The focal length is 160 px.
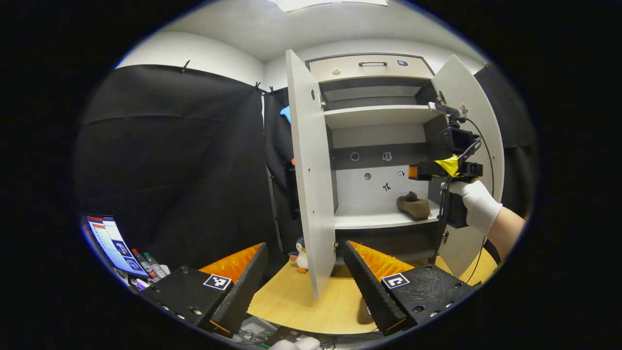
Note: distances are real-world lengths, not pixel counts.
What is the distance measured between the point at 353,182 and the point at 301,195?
50.5 centimetres

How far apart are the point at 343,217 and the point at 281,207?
68.7 cm

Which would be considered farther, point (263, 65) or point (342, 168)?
point (263, 65)

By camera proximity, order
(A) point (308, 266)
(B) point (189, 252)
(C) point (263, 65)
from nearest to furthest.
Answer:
1. (A) point (308, 266)
2. (B) point (189, 252)
3. (C) point (263, 65)

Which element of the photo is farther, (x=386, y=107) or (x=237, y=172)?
(x=237, y=172)

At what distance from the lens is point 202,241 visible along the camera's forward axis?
2.128 feet

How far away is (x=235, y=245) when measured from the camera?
833 mm

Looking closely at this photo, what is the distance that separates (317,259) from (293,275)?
44.0cm

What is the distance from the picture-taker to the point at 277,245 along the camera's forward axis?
1159mm

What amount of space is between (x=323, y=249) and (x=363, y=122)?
571 mm

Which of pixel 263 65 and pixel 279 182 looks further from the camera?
pixel 263 65

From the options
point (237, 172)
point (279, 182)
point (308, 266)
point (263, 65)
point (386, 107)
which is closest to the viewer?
point (308, 266)

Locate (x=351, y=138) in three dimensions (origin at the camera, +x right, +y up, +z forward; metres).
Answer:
(0.194, 0.208, 0.701)

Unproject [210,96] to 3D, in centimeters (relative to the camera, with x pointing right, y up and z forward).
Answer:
(-59.6, 54.0, 65.9)

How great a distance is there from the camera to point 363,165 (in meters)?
0.699

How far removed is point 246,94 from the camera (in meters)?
0.903

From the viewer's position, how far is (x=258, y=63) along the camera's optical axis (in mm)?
1440

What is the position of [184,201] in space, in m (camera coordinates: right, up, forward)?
(-0.651, -0.145, 0.597)

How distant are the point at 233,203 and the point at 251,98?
0.848m

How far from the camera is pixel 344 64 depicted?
1.361 ft

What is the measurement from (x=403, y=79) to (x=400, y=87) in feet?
0.285

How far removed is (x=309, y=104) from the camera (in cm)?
31.8

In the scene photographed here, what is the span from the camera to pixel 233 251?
81.5 cm
